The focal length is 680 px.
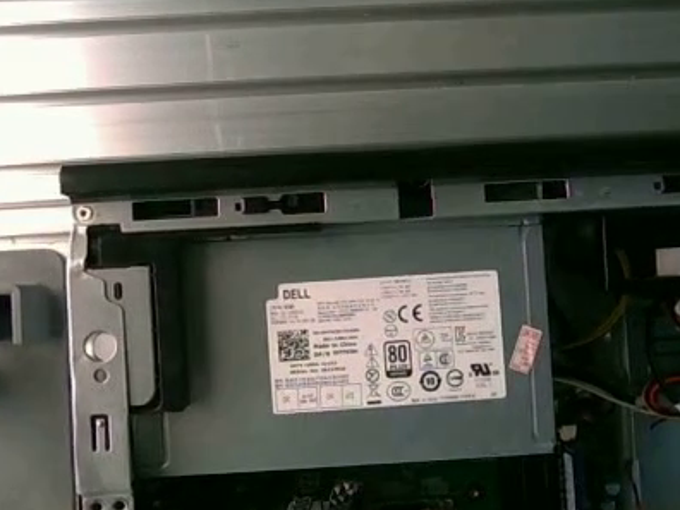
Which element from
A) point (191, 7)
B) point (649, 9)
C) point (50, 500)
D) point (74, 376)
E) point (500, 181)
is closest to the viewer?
point (74, 376)

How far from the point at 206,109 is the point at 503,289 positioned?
0.218 metres

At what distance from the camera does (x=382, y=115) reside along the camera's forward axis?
0.388m

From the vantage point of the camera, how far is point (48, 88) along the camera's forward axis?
370mm

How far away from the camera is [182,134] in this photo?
0.376m

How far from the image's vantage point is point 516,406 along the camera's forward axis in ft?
0.750

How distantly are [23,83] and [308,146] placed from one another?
0.540 feet

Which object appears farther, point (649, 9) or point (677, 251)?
point (649, 9)

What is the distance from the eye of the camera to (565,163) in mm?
223

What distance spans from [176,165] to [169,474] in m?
0.100

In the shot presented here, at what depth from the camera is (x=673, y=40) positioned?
407mm

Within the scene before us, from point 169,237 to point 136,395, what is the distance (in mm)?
50

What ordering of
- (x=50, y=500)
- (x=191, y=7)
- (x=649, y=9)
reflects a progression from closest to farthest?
1. (x=50, y=500)
2. (x=191, y=7)
3. (x=649, y=9)

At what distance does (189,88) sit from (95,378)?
0.220 m

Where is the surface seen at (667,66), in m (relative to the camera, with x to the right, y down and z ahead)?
(0.187, -0.108, 0.406)

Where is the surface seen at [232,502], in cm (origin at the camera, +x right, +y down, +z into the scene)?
(-5.7, 13.0, 35.3)

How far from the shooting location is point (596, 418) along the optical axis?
14.73 inches

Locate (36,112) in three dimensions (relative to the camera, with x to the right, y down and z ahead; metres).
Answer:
(-0.170, -0.080, 0.368)

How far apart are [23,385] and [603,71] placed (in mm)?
371

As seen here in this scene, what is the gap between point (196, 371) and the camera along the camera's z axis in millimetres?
217

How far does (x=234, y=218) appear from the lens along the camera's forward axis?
0.212 meters

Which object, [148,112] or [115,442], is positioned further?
[148,112]
